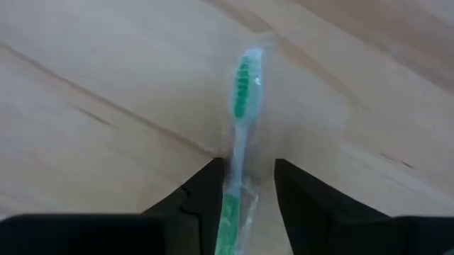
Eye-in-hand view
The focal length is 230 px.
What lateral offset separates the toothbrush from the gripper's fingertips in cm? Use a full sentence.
The horizontal offset in the image from the tool tip to the toothbrush is 0.2 centimeters left.

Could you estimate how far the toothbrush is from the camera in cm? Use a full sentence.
The distance from the camera to the toothbrush comes out to 10.6 centimeters.

